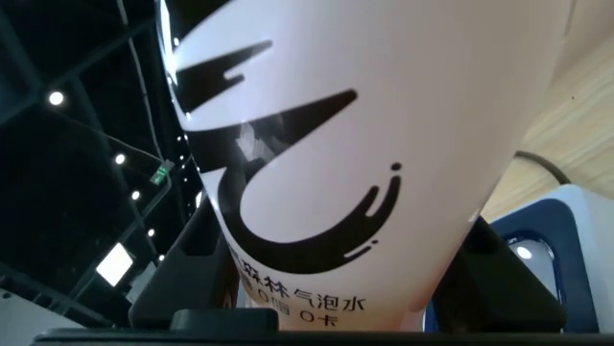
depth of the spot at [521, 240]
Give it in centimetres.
12.2
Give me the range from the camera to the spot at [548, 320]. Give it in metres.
0.064
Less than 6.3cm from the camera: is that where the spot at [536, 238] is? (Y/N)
N
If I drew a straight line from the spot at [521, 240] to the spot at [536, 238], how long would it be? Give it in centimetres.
0.9
